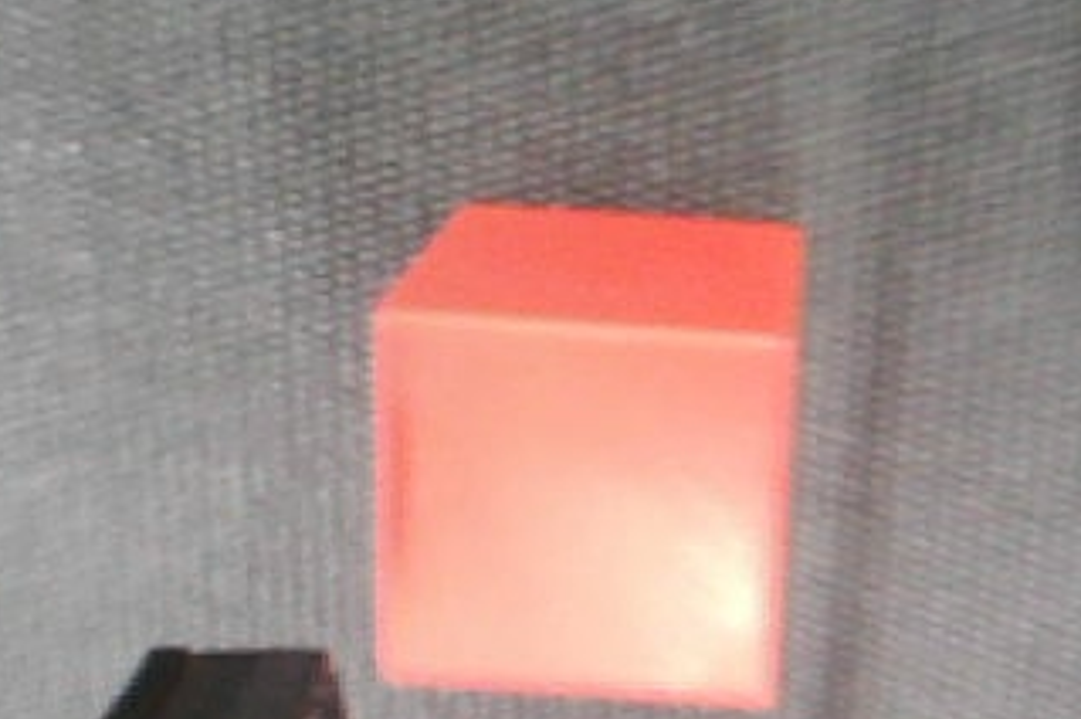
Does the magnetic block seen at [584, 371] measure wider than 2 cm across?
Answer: Yes.
